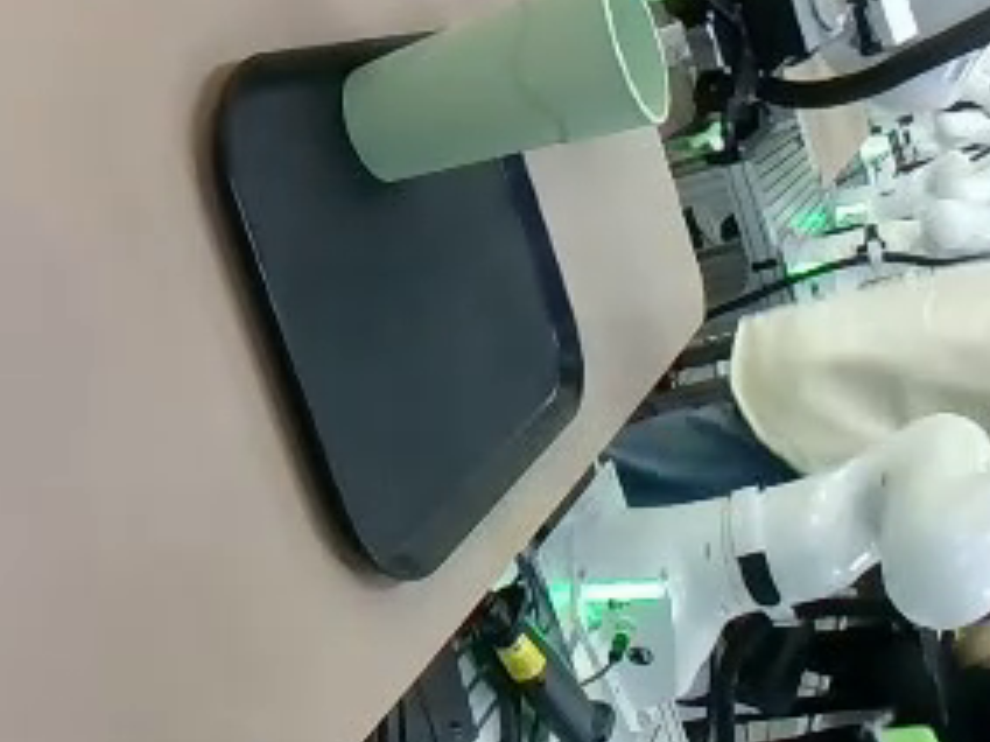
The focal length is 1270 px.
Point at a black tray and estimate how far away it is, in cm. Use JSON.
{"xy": [418, 316], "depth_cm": 68.7}
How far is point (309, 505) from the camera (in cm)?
55.7
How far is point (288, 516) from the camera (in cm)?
54.1
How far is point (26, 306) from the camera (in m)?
0.424
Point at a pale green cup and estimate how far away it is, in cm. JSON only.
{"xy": [564, 64], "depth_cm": 59.7}
